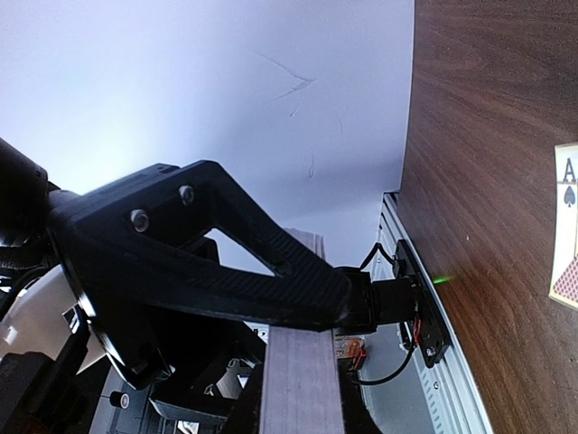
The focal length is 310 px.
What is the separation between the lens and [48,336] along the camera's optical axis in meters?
0.095

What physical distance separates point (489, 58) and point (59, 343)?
34.6cm

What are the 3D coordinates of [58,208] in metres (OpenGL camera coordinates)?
(-0.083, 0.002, -0.086)

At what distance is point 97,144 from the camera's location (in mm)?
490

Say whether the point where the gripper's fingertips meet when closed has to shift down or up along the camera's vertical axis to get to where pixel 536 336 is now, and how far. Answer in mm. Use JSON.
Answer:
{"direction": "down", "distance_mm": 36}

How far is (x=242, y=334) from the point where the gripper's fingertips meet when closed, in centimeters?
5.4

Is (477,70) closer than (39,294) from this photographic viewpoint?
No

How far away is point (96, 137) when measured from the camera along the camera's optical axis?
48.3 cm

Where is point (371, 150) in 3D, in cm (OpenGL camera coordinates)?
(13.4, 11.0, -50.6)

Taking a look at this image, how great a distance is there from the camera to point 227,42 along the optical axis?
40.3 cm

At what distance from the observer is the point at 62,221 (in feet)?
0.260

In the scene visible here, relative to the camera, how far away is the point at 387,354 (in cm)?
54.2

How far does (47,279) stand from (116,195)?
56 mm

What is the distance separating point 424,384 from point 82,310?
417 millimetres

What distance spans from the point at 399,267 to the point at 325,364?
0.414 meters

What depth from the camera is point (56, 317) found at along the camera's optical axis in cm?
9.8

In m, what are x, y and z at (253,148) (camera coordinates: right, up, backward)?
(-0.068, 0.111, -0.508)

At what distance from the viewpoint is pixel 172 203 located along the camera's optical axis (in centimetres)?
9.9

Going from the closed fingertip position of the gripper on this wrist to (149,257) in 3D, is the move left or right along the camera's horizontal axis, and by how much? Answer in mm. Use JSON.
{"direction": "left", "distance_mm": 41}

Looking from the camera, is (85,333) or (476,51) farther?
(476,51)

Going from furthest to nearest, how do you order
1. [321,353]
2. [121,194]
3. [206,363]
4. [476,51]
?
[476,51] → [206,363] → [121,194] → [321,353]

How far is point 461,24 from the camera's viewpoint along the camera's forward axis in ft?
0.753

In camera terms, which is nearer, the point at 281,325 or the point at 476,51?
the point at 281,325

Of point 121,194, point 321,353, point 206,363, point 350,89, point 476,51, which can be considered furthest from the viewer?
point 350,89

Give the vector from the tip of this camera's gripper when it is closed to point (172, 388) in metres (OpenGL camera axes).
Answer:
(-0.054, -0.020, -0.018)

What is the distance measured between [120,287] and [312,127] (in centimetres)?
44.5

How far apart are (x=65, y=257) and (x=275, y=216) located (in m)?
0.510
